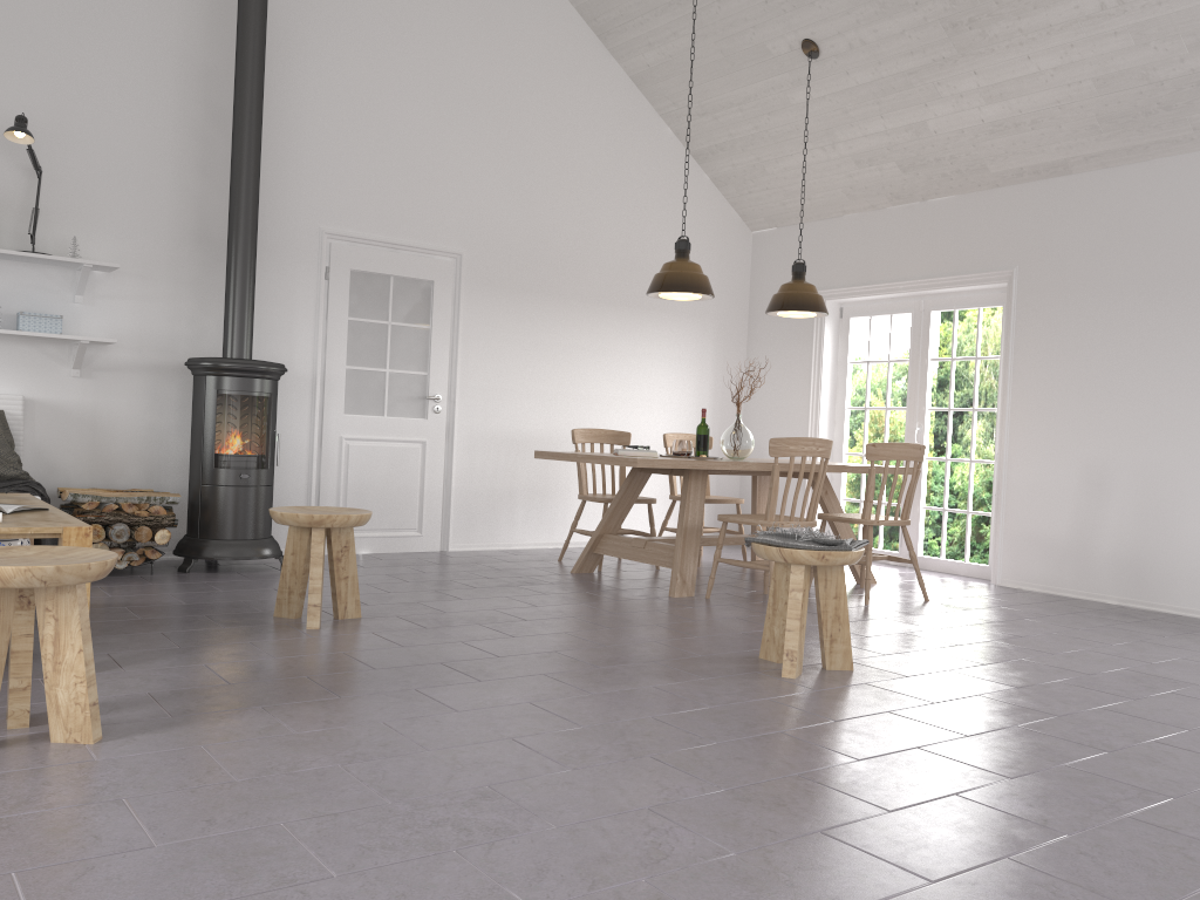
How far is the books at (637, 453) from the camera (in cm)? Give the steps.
Edges: (614, 451), (659, 455)
Real size ≈ 26.1 cm
Apparent size = √((659 - 614)² + (455 - 451)²) = 45 px
Focal length ≈ 1040 px
Depth = focal length · real size / apparent size = 1040 · 26.1 / 45 = 603.2 cm
